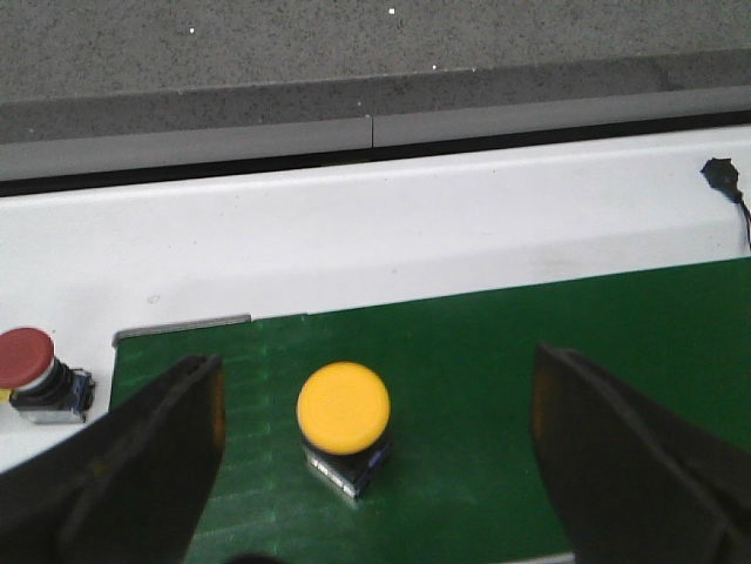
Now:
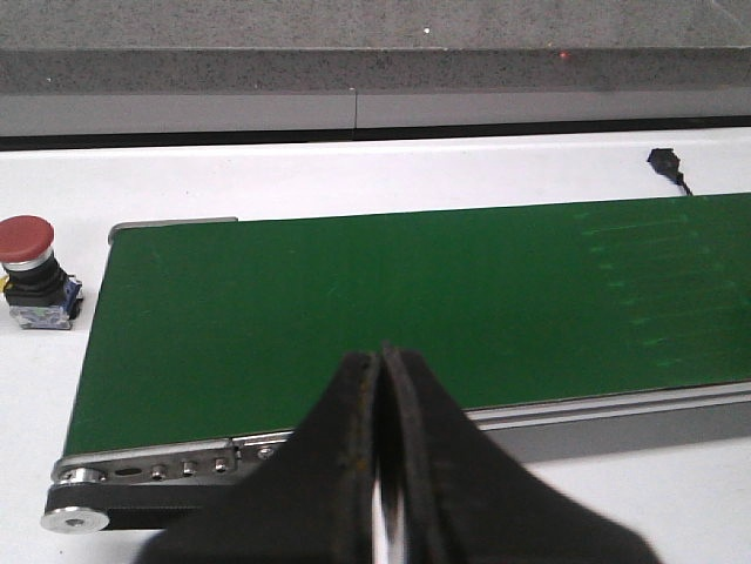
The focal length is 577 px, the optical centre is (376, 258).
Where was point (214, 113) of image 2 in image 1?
[216, 146]
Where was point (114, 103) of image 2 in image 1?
[106, 146]
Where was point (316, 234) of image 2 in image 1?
[335, 333]
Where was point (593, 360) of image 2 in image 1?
hidden
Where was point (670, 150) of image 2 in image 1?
[728, 161]
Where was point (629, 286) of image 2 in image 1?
[686, 390]
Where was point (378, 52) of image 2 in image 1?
[396, 78]
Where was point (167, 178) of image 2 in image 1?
[171, 224]
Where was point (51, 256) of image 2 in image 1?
[54, 366]
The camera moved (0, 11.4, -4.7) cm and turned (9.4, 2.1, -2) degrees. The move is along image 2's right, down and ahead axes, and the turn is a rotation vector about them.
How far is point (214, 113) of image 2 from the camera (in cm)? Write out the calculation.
In image 1: (216, 146)
Lens distortion: small
Without the rotation = (216, 146) rotated by (-9.4, -2.1, 2) degrees = (199, 236)
Shift in y = 236 − 113 = 123 px
Pixels from centre = 236 − 258 = -22 px
Depth = (focal length × move down − pixels from centre × move ahead) ÷ shift = (577 × 11.4 − (-22) × (-4.7)) ÷ 123 = (6577.8 − 103.4) ÷ 123 = 6474.4 ÷ 123 = 52.6 cm
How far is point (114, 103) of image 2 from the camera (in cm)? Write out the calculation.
In image 1: (106, 146)
Lens distortion: small
Without the rotation = (106, 146) rotated by (-9.4, -2.1, 2) degrees = (88, 231)
Shift in y = 231 − 103 = 128 px
Pixels from centre = 231 − 258 = -27 px
Depth = (focal length × move down − pixels from centre × move ahead) ÷ shift = (577 × 11.4 − (-27) × (-4.7)) ÷ 128 = (6577.8 − 126.9) ÷ 128 = 6450.9 ÷ 128 = 50.4 cm
